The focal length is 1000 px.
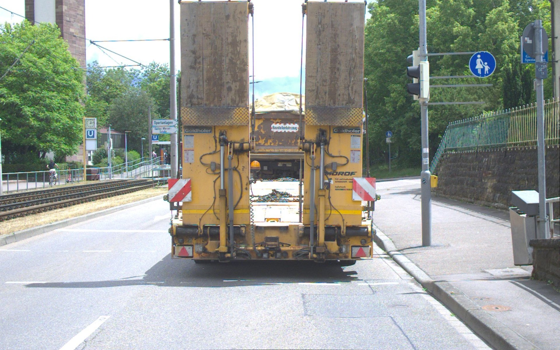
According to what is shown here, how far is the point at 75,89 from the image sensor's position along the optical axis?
249ft

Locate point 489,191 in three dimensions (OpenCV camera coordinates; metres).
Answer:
(5.50, 0.53, 26.02)

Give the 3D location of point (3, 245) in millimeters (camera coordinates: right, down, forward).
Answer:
(-4614, 1231, 16775)

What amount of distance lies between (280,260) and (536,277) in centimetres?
309

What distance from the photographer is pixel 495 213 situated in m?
22.7

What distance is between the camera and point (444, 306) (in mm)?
10307

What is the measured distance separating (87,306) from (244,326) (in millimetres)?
2095

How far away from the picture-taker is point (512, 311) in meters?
9.27

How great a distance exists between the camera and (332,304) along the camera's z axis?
10497 mm

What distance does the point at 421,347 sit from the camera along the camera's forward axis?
810 cm

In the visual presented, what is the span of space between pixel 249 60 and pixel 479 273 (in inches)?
157

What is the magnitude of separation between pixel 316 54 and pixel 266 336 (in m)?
4.31

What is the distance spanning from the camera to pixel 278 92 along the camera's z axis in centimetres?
2346

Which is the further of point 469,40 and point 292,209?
point 469,40

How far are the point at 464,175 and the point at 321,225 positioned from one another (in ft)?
61.7

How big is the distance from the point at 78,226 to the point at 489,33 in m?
37.9

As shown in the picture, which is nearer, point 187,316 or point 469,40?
point 187,316

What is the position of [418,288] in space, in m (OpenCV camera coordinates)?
(1.66, 1.37, 11.79)

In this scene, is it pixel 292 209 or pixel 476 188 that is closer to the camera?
pixel 292 209

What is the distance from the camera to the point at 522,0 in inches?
2247

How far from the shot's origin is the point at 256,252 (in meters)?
12.1

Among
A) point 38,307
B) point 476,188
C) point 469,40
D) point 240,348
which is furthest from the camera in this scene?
point 469,40

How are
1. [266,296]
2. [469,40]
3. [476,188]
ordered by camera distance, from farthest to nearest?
[469,40] → [476,188] → [266,296]
